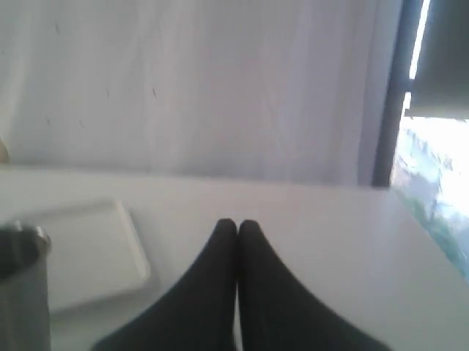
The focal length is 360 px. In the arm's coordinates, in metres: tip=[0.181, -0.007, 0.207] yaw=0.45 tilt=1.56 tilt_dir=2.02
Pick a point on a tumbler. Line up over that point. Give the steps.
Tumbler: pixel (22, 286)
Spot straight below the gripper: below the picture
Error right in the picture ≈ -0.161 m
Error up in the picture ≈ 0.130 m
Picture right, in the arm's axes = (cos(yaw), sin(yaw)) = (cos(0.45), sin(0.45)) = (0.900, 0.435)
Picture up, in the arm's axes = (-sin(yaw), cos(yaw)) = (-0.435, 0.900)
Move = error right × picture right + error up × picture up = -0.161 × (0.900, 0.435) + 0.130 × (-0.435, 0.900) = (-0.201, 0.047) m
Target = tip + move = (0.181, -0.007) + (-0.201, 0.047) = (-0.020, 0.040) m
Distance to move = √((-0.201)² + 0.047²) = 0.206 m
Lined up before moving (within 0.02 m)? 0.206 ≥ 0.02, so no
